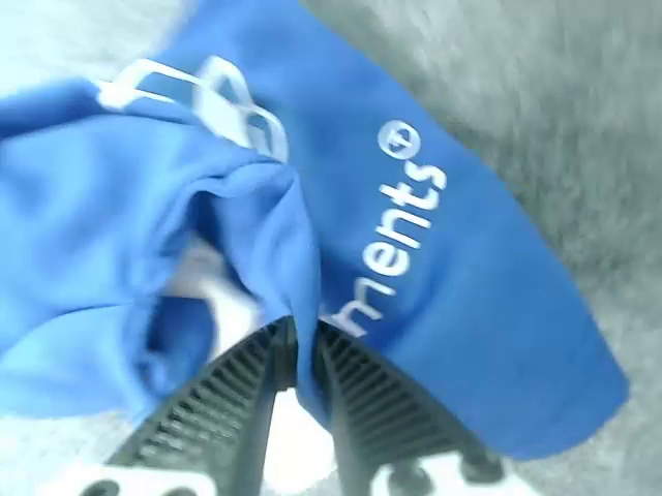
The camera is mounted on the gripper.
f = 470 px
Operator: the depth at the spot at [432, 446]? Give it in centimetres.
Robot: 8
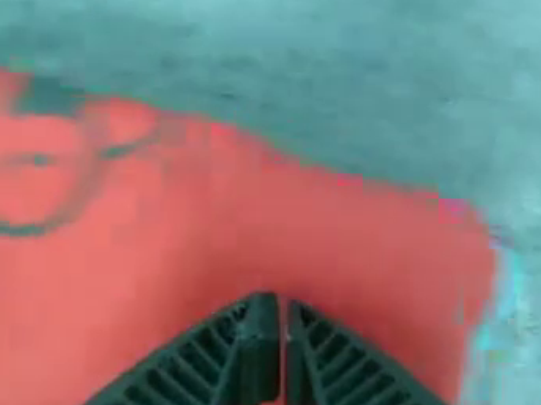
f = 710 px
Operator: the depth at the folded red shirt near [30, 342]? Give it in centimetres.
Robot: 16
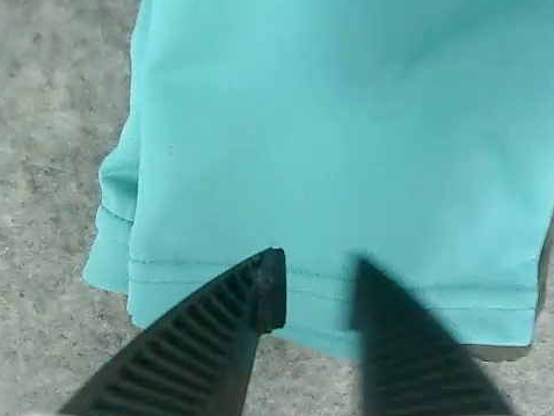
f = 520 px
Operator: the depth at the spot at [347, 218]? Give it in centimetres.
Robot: 17
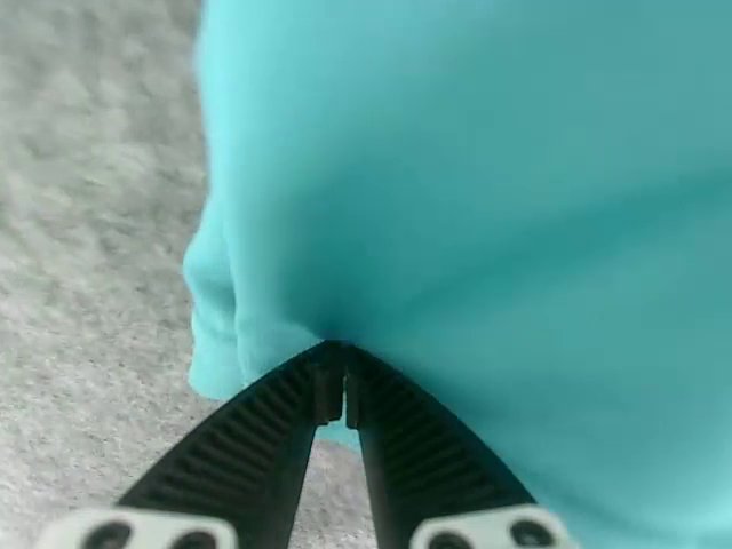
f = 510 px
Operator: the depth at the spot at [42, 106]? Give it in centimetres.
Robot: 12
